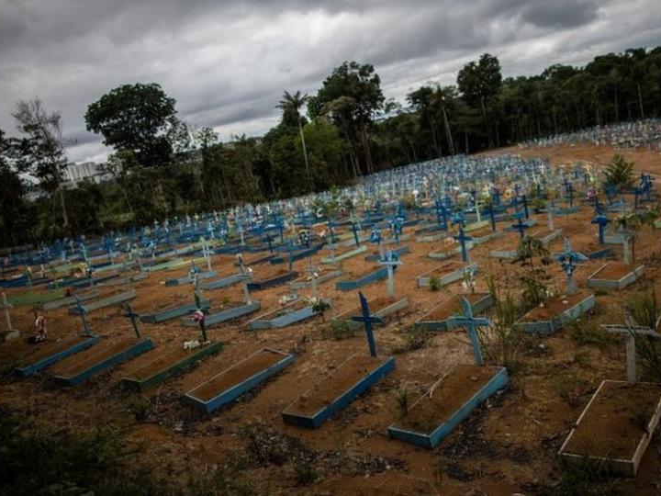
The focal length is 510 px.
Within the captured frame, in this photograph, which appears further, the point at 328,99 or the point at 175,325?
the point at 328,99

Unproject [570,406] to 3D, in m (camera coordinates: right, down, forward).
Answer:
(2.66, 1.76, 5.49)

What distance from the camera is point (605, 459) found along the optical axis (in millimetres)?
4231

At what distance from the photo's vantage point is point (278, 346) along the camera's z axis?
9227 millimetres

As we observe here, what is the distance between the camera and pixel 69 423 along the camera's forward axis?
7396 mm

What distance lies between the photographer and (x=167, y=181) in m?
43.0

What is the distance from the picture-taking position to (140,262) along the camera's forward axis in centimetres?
2168

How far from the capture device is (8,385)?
981cm

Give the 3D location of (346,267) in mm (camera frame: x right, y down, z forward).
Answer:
(494, 587, 15259)

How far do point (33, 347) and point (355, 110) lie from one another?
50.8 m

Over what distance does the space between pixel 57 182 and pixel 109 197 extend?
11.0 metres

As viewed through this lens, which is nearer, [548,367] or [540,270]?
[548,367]

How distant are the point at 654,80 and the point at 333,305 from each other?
65.1 metres

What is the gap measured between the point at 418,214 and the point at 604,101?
55.7 metres

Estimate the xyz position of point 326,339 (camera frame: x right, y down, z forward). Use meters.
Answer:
(-0.06, 1.64, 9.21)

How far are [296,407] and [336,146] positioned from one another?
149 ft

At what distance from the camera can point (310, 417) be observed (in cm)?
612

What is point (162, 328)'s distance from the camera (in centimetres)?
1186

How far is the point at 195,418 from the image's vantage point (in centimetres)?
705

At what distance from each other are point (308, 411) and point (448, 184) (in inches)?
1043

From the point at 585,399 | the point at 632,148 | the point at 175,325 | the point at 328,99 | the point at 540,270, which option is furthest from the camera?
the point at 328,99

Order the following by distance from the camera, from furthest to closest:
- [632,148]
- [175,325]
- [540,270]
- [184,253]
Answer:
1. [632,148]
2. [184,253]
3. [175,325]
4. [540,270]

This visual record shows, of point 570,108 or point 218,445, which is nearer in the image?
point 218,445
